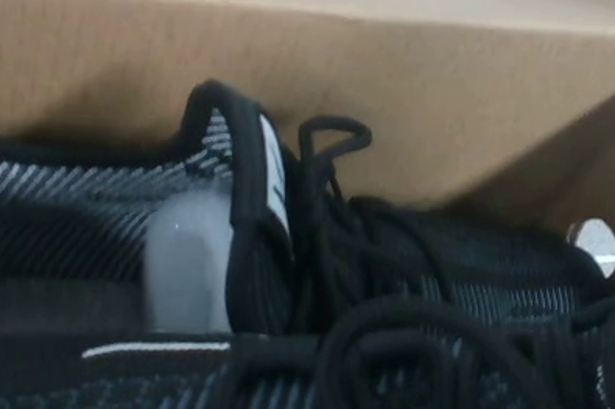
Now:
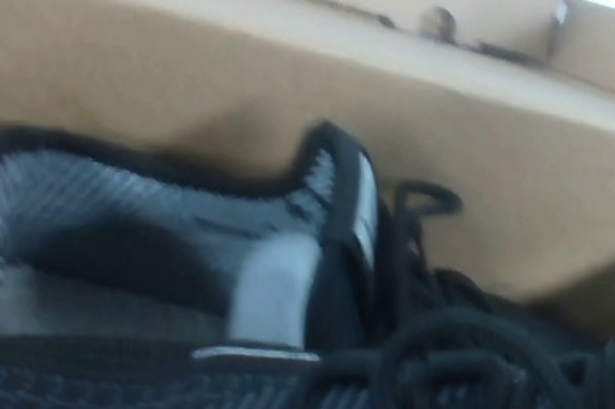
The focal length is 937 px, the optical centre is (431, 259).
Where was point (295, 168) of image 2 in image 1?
[186, 131]
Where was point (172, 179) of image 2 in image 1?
[54, 161]
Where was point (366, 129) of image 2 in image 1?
[254, 68]
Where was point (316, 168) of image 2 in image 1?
[211, 128]
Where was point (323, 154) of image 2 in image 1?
[216, 114]
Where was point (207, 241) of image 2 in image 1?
[107, 215]
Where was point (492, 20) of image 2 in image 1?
out of view
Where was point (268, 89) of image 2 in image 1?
[139, 46]
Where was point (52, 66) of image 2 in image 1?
out of view
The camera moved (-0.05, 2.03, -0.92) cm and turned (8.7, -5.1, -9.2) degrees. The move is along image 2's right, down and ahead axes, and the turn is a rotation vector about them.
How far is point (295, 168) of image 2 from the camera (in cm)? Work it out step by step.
In image 1: (186, 131)
Lens distortion: small
With the camera's turn undone = (186, 131) rotated by (-8.7, 5.1, 9.2) degrees = (287, 245)
Shift in y = 245 - 168 = 77 px
Pixels from centre = 245 - 259 = -14 px
Depth = (focal length * move down - pixels from centre * move ahead) / shift = (937 * 2.03 - (-14) * (-0.92)) / 77 = (1902.11 - 12.88) / 77 = 1889.23 / 77 = 24.5 cm
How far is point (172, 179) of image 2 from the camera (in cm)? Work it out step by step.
In image 1: (54, 161)
Lens distortion: small
With the camera's turn undone = (54, 161) rotated by (-8.7, 5.1, 9.2) degrees = (159, 254)
Shift in y = 254 - 179 = 75 px
Pixels from centre = 254 - 259 = -5 px
Depth = (focal length * move down - pixels from centre * move ahead) / shift = (937 * 2.03 - (-5) * (-0.92)) / 75 = (1902.11 - 4.6) / 75 = 1897.51 / 75 = 25.3 cm
